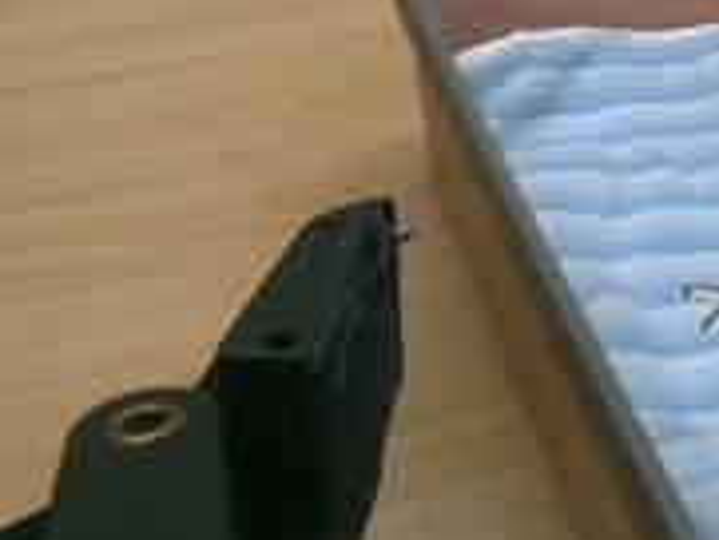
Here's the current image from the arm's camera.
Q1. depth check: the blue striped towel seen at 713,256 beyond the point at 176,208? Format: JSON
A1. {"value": false}

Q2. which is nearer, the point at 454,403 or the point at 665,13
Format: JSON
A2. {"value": "point at 454,403"}

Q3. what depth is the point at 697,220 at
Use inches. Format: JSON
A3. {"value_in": 10.4}

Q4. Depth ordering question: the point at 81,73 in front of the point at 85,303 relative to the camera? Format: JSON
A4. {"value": false}

